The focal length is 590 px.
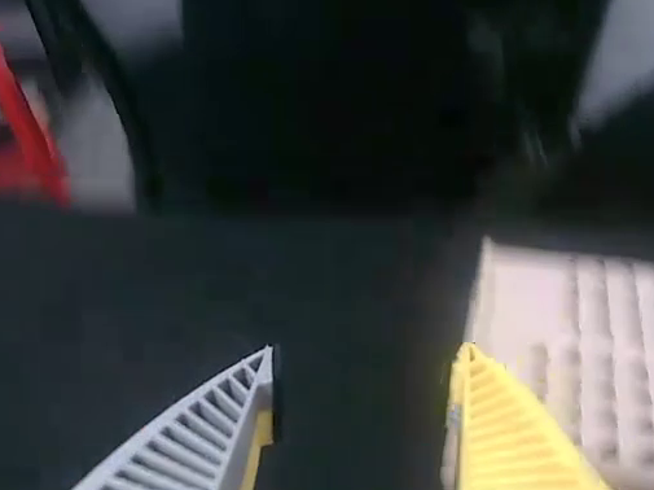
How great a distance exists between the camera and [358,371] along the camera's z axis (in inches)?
13.81

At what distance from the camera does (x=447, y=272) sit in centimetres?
39.9

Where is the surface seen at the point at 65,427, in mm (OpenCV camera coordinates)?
(-147, 103, 335)

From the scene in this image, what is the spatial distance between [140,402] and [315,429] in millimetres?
104

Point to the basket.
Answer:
[636, 377]

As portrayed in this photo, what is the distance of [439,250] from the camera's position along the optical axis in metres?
0.411

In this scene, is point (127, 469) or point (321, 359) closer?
point (127, 469)

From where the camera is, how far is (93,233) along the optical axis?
433 millimetres

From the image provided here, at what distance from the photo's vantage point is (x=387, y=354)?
35.9 centimetres

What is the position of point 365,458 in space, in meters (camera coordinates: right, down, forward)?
(0.021, 0.114, 0.315)

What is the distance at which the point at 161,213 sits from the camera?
446mm

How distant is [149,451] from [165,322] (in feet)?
0.981

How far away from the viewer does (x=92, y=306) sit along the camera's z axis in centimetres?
39.1

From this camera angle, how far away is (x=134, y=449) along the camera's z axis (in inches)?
3.65

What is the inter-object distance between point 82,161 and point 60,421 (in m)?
1.202

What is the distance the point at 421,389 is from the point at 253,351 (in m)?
0.105

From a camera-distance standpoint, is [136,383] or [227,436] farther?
[136,383]
